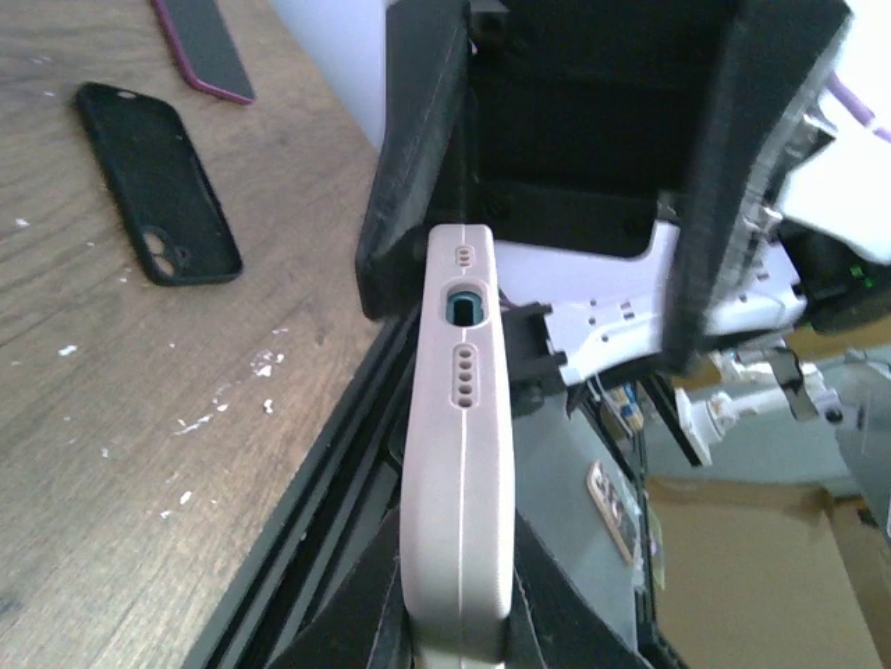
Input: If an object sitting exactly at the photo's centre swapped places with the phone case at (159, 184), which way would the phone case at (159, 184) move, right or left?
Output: Right.
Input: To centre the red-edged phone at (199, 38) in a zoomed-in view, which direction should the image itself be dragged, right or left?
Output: Right.
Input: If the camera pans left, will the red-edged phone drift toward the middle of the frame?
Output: Yes.
